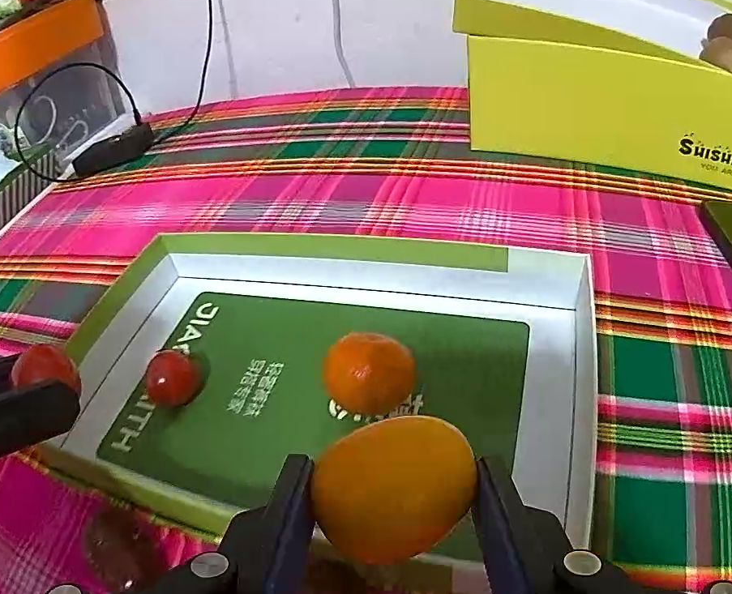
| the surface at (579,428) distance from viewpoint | 0.173m |
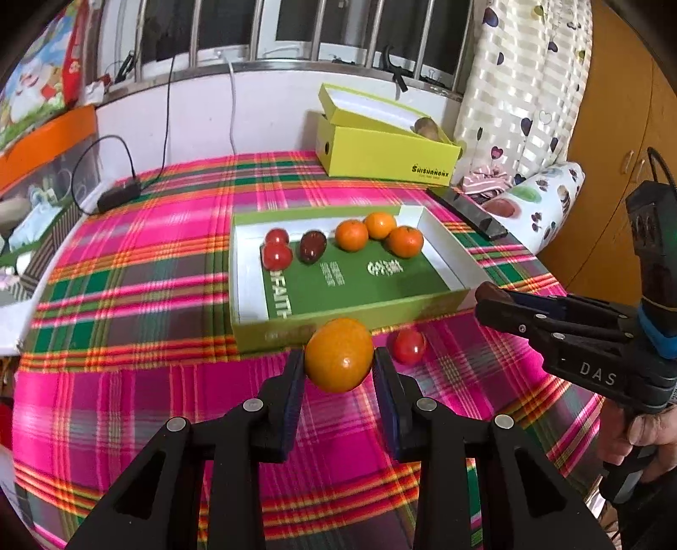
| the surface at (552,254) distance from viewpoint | 0.809m |
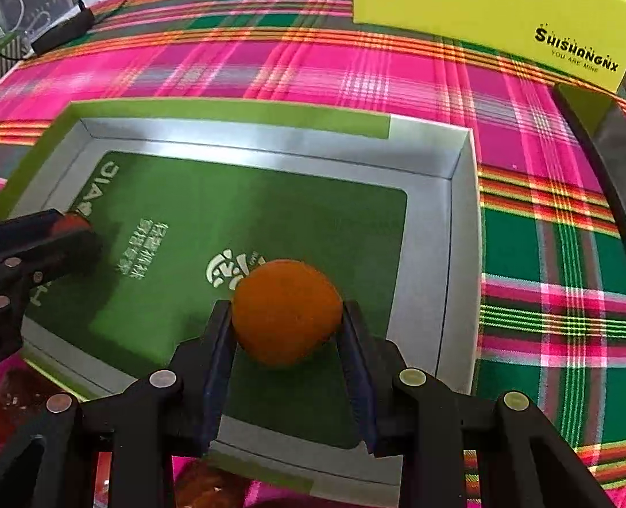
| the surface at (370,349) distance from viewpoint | 0.094m |
